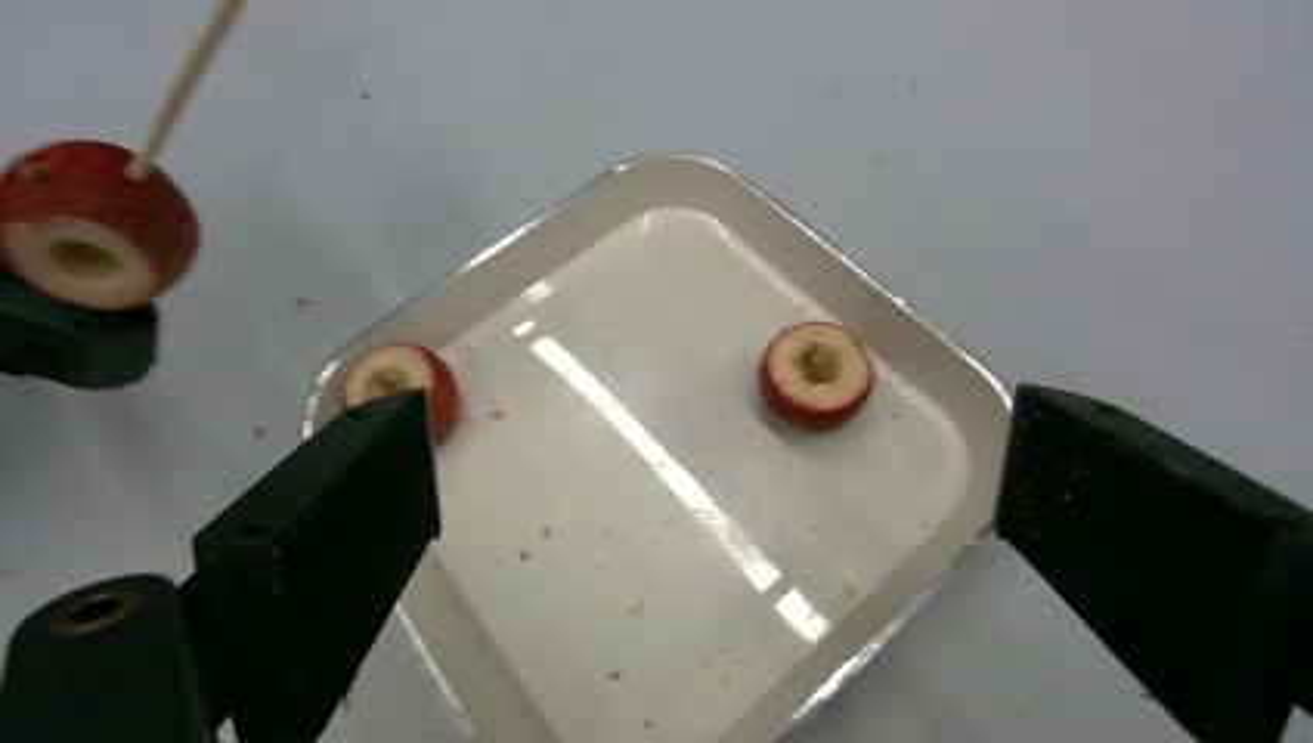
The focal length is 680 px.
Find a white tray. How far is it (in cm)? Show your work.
Position in the image: (692, 552)
Endpoints: (416, 636), (910, 311)
Apparent size = sqrt((910 - 416)^2 + (636 - 311)^2) = 591 px
Actual size: about 15.1 cm
Depth = focal length * actual size / apparent size = 680 * 15.1 / 591 = 17.4 cm
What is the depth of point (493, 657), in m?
0.165
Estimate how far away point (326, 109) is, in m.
0.273
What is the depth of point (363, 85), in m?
0.279
